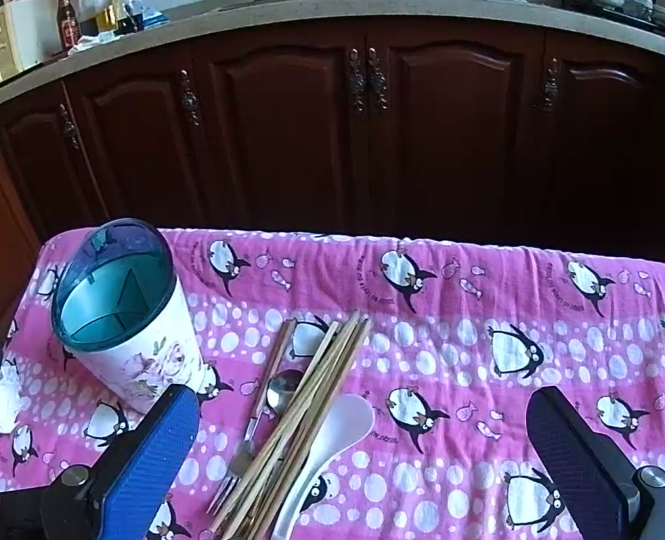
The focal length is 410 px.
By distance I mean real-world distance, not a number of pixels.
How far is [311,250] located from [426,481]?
250mm

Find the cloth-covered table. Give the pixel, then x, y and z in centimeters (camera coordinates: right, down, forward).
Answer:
[582, 336], at (24.0, 6.4, 33.3)

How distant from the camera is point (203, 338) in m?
0.405

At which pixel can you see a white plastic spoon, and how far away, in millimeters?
(344, 424), 312 millimeters

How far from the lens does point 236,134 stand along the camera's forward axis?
3.070 ft

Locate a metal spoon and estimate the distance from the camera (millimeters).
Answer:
(283, 392), 338 millimeters

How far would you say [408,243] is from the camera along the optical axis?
40.2 cm

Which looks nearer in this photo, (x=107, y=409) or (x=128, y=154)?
(x=107, y=409)

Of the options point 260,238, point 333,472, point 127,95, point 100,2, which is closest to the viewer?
point 333,472

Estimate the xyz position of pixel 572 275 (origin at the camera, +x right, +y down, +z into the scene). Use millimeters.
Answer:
(239, 4, 354)

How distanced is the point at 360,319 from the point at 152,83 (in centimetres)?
82.6

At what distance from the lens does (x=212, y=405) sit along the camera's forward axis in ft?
1.125

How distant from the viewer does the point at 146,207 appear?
1.096 meters

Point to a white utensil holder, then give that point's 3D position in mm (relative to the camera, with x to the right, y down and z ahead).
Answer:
(142, 356), at (-145, 65, 281)

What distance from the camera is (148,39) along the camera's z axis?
76.1 centimetres

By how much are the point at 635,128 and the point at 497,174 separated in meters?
0.411

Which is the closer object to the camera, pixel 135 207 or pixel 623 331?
pixel 623 331

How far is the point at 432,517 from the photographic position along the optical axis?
0.812 ft

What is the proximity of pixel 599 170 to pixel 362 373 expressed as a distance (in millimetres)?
917

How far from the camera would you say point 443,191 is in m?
0.984

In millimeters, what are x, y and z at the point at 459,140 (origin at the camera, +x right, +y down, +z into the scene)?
(297, -308, 888)
